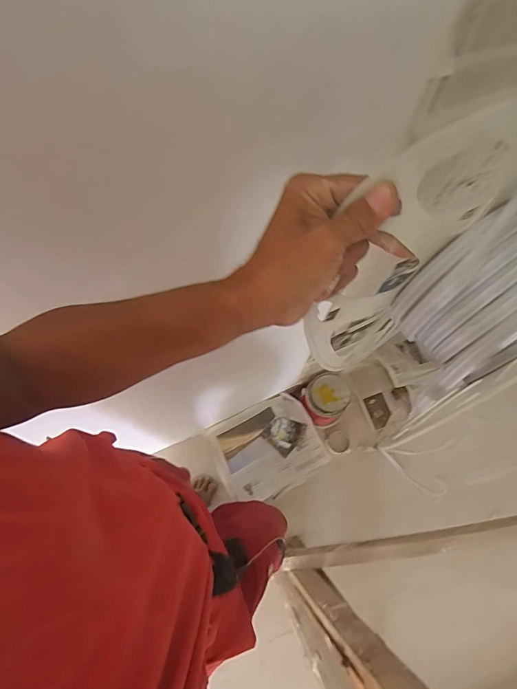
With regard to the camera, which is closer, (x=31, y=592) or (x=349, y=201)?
(x=31, y=592)

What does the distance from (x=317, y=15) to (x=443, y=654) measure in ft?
5.31

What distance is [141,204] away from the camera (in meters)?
0.57

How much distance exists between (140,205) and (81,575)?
480 mm

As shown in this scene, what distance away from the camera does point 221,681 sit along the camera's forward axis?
1.16m

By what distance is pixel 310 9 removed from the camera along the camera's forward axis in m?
0.31

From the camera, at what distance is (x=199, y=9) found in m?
0.26

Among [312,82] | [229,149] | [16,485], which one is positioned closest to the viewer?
[16,485]

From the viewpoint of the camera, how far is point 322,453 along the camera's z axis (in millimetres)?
1284

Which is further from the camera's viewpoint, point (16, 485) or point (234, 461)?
point (234, 461)

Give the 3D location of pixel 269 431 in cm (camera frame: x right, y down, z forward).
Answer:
(3.6, 29.4, 134.4)

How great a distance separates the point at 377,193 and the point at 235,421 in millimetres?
1200

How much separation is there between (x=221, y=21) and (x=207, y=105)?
77 millimetres

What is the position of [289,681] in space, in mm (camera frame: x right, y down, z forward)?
(88, 951, 1121)

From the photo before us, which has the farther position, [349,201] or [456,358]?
[456,358]

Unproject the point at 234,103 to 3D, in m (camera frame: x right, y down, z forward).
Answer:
(-0.022, -0.219, 0.362)

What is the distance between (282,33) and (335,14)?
4.9 cm

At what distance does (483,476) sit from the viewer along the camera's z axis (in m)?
1.47

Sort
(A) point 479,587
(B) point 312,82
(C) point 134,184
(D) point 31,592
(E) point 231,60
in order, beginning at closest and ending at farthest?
(D) point 31,592, (E) point 231,60, (B) point 312,82, (C) point 134,184, (A) point 479,587

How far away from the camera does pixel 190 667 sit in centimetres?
27.0

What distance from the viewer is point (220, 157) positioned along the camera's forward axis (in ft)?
1.39

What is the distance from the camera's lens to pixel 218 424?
1.41m

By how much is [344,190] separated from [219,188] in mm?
231
